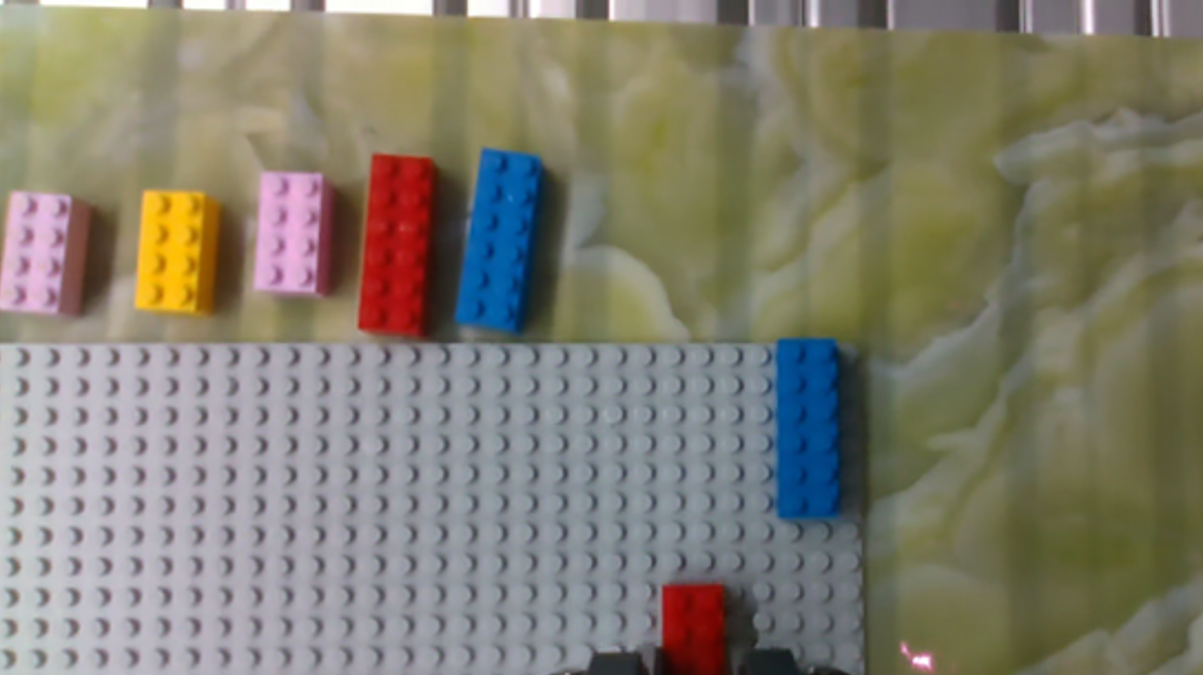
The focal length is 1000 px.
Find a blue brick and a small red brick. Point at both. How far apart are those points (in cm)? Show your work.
Blue brick: pixel (809, 428), depth: about 26.4 cm
Small red brick: pixel (696, 620), depth: about 25.8 cm
Offset across the image: about 5.8 cm
Depth offset = 26.4 - 25.8 = 0.6 cm
Straight-line distance = sqrt(offset across the image^2 + depth offset^2) = sqrt(5.8^2 + 0.6^2) = 5.8 cm
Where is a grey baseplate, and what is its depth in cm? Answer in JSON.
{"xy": [326, 554], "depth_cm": 26.6}
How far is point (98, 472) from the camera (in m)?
0.266
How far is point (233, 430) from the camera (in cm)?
26.8
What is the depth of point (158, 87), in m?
0.278
